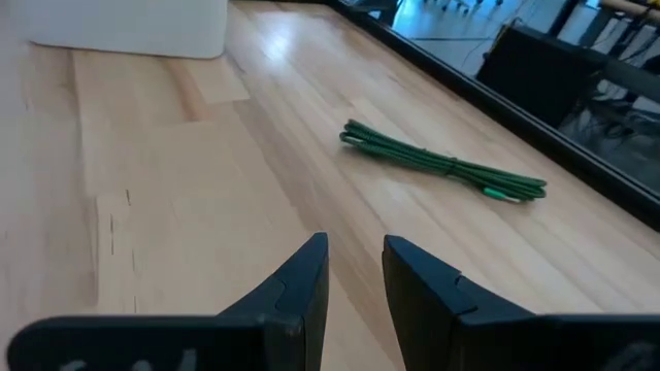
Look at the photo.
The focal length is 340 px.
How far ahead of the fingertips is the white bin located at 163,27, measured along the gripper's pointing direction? 0.246 metres.
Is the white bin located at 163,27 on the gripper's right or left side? Left.
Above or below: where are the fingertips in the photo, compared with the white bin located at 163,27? Below.
